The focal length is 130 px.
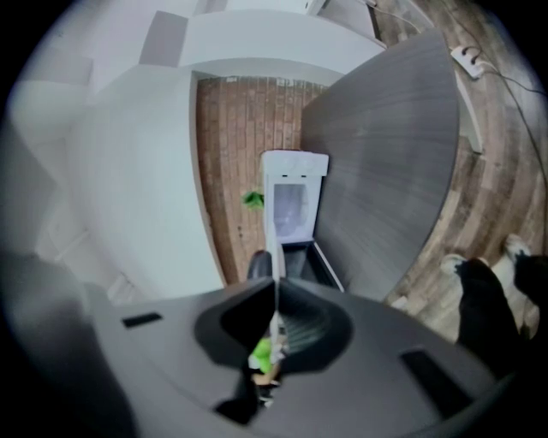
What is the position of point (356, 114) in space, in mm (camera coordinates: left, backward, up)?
(-231, -277, 294)

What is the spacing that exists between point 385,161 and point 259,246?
101.9cm

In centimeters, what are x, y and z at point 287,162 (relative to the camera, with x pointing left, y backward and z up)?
(-3.9, -42.7, 18.8)

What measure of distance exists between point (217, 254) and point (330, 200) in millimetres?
1024

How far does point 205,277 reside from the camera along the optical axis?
39.80 inches

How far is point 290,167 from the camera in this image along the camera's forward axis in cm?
43.7

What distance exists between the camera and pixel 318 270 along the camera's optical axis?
49.3 cm

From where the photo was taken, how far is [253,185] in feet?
2.78

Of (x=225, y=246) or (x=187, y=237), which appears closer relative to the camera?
(x=187, y=237)

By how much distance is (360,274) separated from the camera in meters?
0.32

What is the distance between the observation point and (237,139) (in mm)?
707

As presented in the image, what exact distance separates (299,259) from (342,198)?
323 mm

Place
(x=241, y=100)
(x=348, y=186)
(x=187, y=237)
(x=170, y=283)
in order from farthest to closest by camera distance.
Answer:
(x=170, y=283)
(x=187, y=237)
(x=241, y=100)
(x=348, y=186)

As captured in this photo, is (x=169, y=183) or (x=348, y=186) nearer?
(x=348, y=186)

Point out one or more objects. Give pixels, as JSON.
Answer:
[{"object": "eggplant", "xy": [256, 265]}]

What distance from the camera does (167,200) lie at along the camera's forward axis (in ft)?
2.23

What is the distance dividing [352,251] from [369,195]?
0.18 metres

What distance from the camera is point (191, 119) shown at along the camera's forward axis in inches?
21.07
